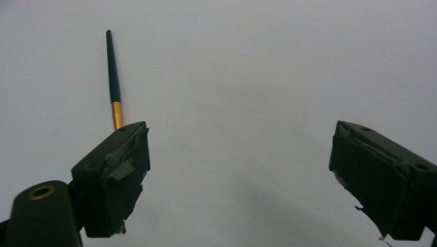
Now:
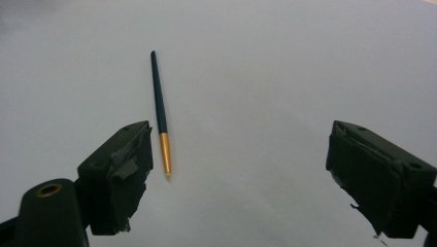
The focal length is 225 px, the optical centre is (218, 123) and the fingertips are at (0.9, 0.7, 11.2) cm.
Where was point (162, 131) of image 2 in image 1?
[114, 100]
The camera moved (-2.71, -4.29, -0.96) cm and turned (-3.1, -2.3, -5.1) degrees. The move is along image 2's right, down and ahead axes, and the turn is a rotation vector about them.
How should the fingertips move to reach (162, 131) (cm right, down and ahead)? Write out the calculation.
Same point in image 1: (114, 100)
Lens distortion: small
With the camera's turn undone = (114, 100) rotated by (3.1, 2.3, 5.1) degrees = (127, 79)
Shift in y = 79 − 131 = -52 px
Pixels from centre = 79 − 123 = -44 px
Depth = (focal length × move down − pixels from centre × move ahead) / shift = (225 × (-4.29) − (-44) × (-0.96)) / (-52) = (-965.25 − 42.24) / (-52) = -1007.49 / (-52) = 19.4 cm
Right of the camera = (x − centre x) × depth / focal length = (162 − 218) × 19.4 / 225 = -4.8 cm
Down from the camera = (y − centre y) × depth / focal length = (131 − 123) × 19.4 / 225 = 0.7 cm
From the fingertips = (right, down, depth) − fingertips = (-4.8, 0.7, 19.4) − (0.9, 0.7, 11.2) = (-5.7, 0.0, 8.2) cm
Between the fingers? no
